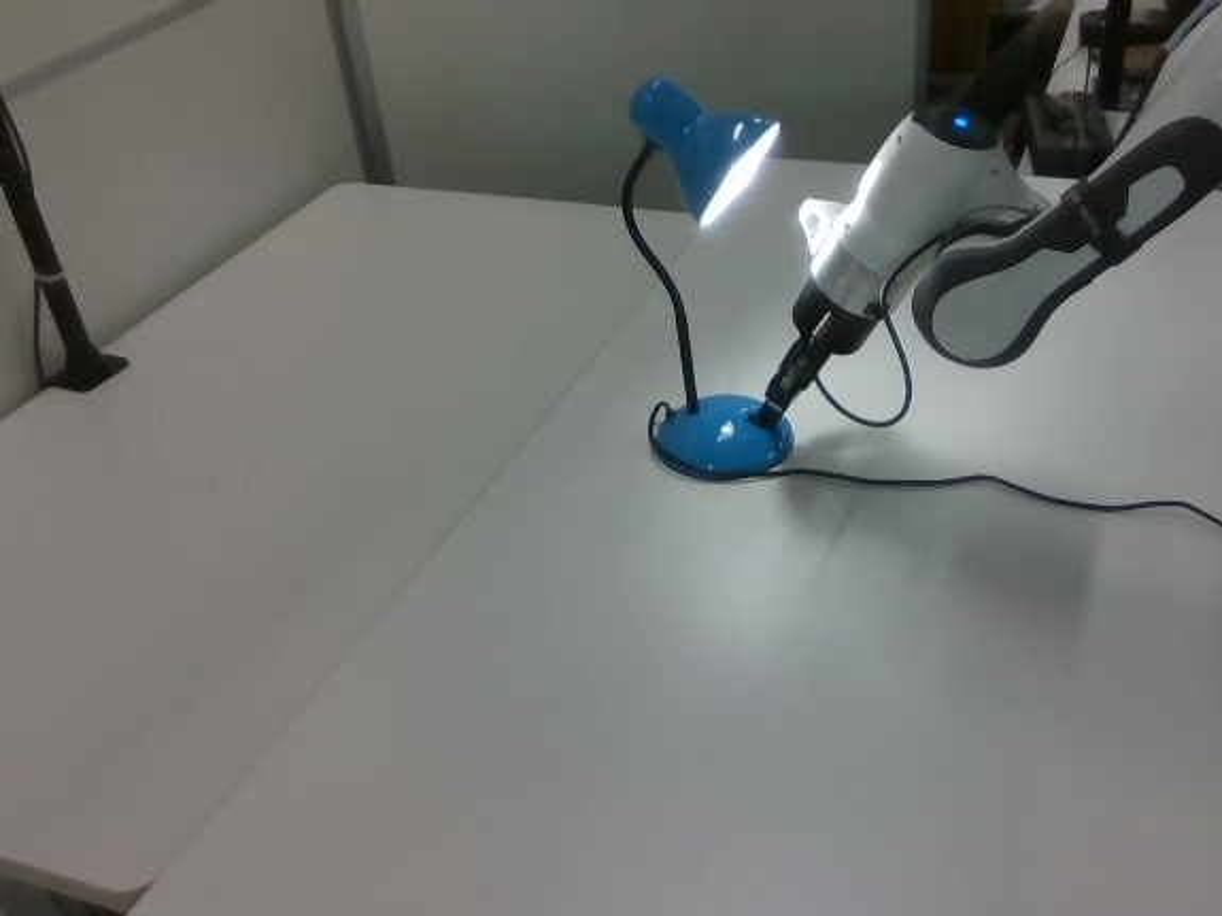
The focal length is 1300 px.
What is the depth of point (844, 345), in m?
1.164
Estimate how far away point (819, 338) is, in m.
1.161
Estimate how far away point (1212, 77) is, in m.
0.896
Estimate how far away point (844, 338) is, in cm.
115.7
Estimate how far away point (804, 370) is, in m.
1.182
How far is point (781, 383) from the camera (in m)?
1.180
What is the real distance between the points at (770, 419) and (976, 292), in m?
0.323
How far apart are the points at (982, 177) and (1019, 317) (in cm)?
12.8
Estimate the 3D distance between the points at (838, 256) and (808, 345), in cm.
9.6
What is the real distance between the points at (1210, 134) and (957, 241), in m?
0.202
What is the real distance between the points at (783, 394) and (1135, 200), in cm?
36.8
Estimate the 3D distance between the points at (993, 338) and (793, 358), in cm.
22.9
